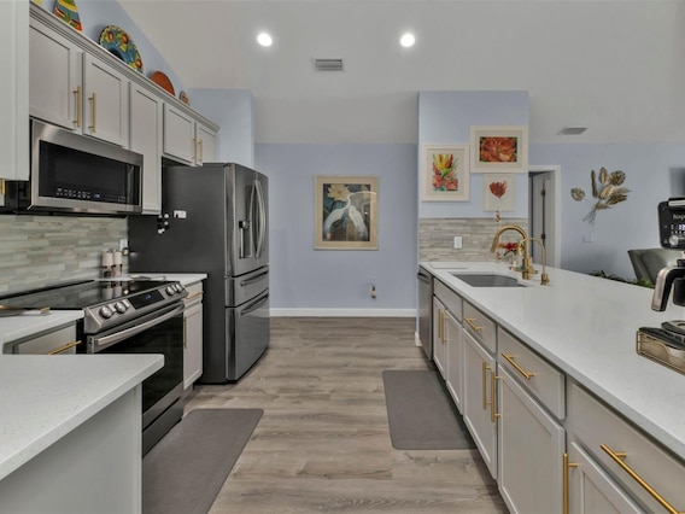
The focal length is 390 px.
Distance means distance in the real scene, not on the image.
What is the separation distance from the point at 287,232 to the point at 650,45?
175 inches

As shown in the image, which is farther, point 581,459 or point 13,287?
point 13,287

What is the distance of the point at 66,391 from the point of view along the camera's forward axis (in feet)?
2.53

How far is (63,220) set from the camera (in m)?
2.40

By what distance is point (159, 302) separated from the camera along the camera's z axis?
2.18m

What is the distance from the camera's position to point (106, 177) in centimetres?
225

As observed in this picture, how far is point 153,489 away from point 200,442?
1.39ft

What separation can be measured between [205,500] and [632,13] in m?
4.87

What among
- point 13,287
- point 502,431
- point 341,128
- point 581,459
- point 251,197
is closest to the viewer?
point 581,459

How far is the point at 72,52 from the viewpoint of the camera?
2129 millimetres

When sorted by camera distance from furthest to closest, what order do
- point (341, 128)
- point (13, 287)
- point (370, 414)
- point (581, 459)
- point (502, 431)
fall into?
point (341, 128) → point (370, 414) → point (13, 287) → point (502, 431) → point (581, 459)

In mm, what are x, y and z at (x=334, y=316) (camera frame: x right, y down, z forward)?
(-114, 843, 5475)

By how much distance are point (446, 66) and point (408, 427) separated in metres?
3.36

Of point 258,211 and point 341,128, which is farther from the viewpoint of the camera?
point 341,128

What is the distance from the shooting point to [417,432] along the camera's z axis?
2.35 m

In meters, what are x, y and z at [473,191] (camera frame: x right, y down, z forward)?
(1.39, -0.70, 4.14)

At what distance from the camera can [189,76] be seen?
403cm

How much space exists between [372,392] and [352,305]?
261 centimetres

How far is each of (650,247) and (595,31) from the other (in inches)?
134

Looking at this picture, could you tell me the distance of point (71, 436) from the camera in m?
0.75

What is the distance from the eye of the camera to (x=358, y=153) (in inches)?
214

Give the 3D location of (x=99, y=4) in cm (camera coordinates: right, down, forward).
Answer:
(-183, -190, 290)

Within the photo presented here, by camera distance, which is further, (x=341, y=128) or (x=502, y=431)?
(x=341, y=128)
